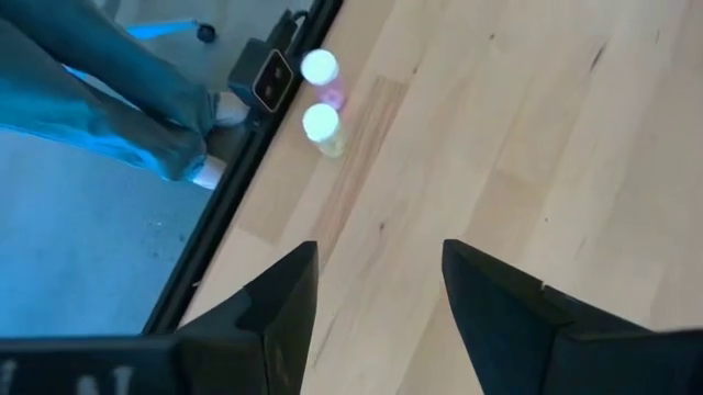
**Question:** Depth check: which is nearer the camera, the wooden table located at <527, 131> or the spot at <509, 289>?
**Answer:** the spot at <509, 289>

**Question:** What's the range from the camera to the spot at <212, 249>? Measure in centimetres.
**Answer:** 32.4 cm

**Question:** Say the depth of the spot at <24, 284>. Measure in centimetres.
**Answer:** 131.5 cm

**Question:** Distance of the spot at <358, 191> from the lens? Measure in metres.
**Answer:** 0.310 m

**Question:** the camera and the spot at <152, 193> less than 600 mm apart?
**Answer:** no

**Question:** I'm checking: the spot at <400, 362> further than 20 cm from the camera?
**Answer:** yes

